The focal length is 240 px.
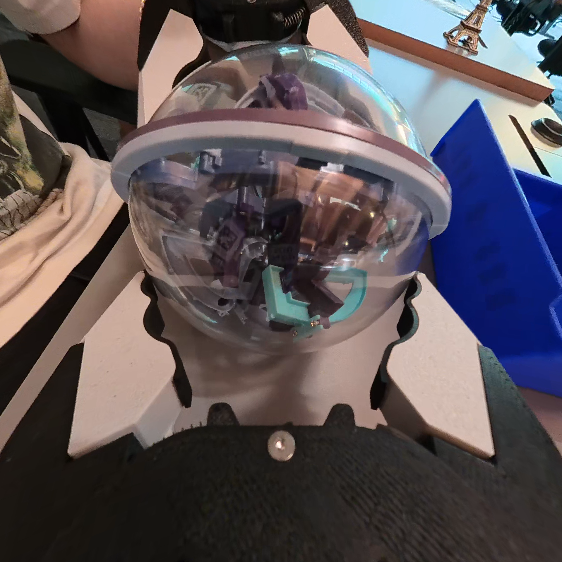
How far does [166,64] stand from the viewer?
0.133 metres

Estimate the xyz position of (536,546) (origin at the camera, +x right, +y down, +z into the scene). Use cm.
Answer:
(4.4, 4.6, 4.1)

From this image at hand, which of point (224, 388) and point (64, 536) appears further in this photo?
point (224, 388)

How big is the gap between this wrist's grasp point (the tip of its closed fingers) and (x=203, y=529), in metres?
0.127

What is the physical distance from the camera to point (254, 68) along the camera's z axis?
0.092 metres

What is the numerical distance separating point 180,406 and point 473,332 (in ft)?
0.735

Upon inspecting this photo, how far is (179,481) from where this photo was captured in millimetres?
44

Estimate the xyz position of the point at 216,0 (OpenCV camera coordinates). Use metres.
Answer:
(-0.037, -0.159, 0.133)

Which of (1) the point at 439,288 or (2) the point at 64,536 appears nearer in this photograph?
(2) the point at 64,536

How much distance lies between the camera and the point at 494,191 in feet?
0.669

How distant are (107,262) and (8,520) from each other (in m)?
0.187

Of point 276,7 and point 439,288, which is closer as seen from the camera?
point 276,7

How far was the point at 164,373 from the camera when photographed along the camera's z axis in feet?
0.223

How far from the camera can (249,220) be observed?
82 millimetres

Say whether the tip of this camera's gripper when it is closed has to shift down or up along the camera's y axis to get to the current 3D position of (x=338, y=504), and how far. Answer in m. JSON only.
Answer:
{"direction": "down", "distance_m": 0.054}

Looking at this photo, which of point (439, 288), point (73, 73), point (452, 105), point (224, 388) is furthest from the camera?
point (452, 105)

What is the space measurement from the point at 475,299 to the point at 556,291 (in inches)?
2.30

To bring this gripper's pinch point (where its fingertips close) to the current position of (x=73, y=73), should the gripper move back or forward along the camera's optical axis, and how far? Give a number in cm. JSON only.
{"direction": "forward", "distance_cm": 19.2}

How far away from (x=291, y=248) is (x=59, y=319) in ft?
0.882

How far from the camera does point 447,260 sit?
0.245 meters

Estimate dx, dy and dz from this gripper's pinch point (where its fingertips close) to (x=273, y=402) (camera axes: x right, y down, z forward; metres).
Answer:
(-0.006, 0.103, 0.019)

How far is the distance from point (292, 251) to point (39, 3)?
1.383ft

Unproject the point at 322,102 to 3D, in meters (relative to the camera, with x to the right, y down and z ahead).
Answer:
(0.016, -0.067, 0.089)

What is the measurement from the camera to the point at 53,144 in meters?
0.287

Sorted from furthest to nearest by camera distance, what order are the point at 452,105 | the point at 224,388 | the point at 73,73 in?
the point at 452,105 → the point at 73,73 → the point at 224,388

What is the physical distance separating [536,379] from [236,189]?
0.267 meters

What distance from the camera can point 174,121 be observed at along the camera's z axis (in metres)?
0.069
